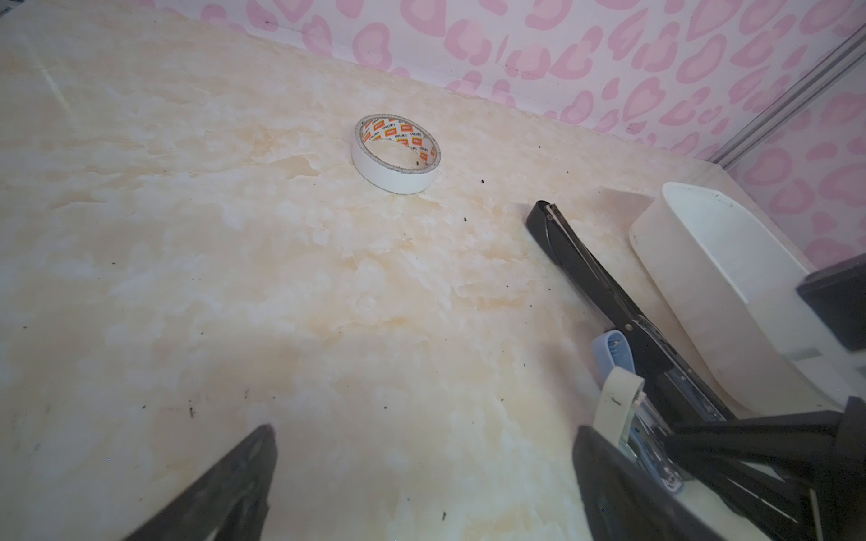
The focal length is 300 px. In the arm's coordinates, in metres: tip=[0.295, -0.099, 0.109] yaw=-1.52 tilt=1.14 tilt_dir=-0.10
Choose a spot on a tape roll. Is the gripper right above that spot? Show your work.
Tape roll: pixel (395, 179)
Where the gripper would land: (364, 477)
Error right in the image: about 0.003 m
Error up in the image: about 0.226 m
Image right, in the arm's axes = (cos(yaw), sin(yaw)) = (cos(-1.52), sin(-1.52)) = (0.051, -0.999)
Image up, in the arm's axes = (-sin(yaw), cos(yaw)) = (0.999, 0.051)
Move = error right * image right + error up * image up = 0.003 * (0.051, -0.999) + 0.226 * (0.999, 0.051) = (0.226, 0.009) m
New position = tip + move = (0.295, -0.099) + (0.226, 0.009) = (0.521, -0.090) m
Length of the move = sqrt(0.226^2 + 0.009^2) = 0.226 m
Lined up (within 0.02 m)? 0.226 >= 0.02, so no
